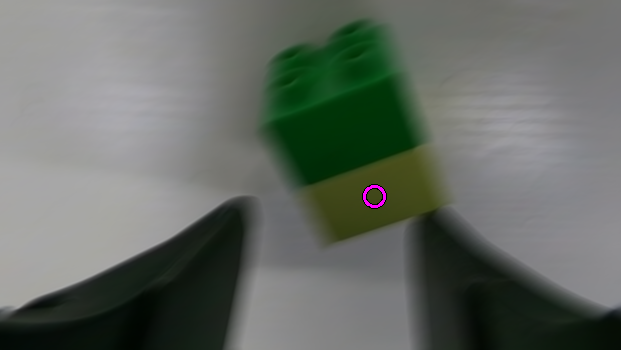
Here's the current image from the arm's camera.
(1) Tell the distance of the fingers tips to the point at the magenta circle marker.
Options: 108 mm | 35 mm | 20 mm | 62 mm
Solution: 35 mm
